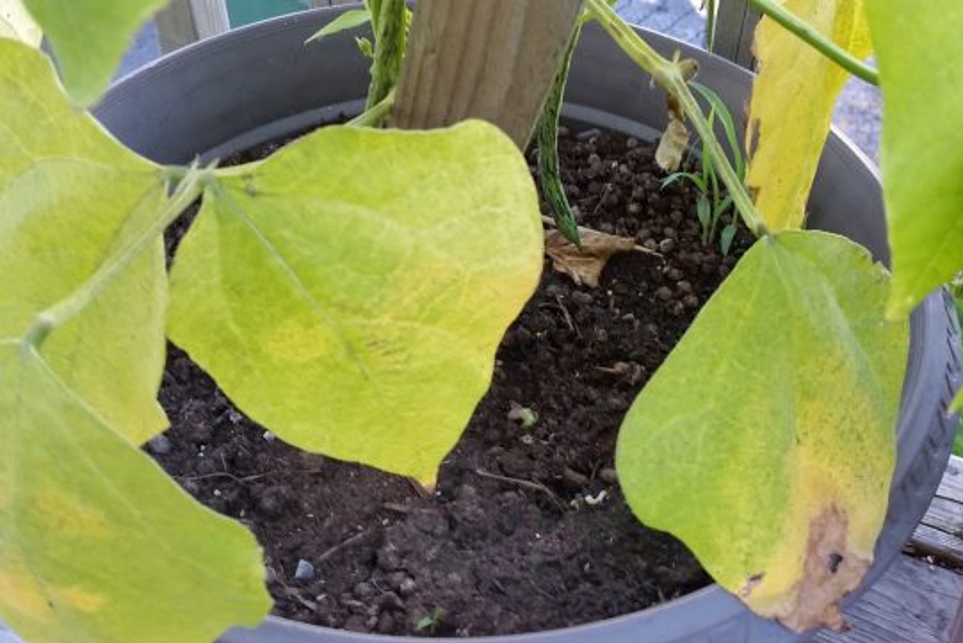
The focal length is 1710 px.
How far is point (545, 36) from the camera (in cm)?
49.9
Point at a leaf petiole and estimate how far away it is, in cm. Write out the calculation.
Location: (121, 259)
Endpoints: (25, 346), (209, 171)
Apparent size = sqrt((209 - 25)**2 + (346 - 171)**2) = 254 px
Real size ~ 6.6 cm
Distance = focal length * real size / apparent size = 1710 * 6.6 / 254 = 44.4 cm
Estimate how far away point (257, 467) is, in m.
0.598
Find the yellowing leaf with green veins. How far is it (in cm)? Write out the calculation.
Location: (776, 428)
Endpoints: (748, 602), (809, 232)
Apparent size = sqrt((809 - 748)**2 + (602 - 232)**2) = 375 px
Real size ~ 11.0 cm
Distance = focal length * real size / apparent size = 1710 * 11.0 / 375 = 50.2 cm
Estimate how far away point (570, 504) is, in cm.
59.1
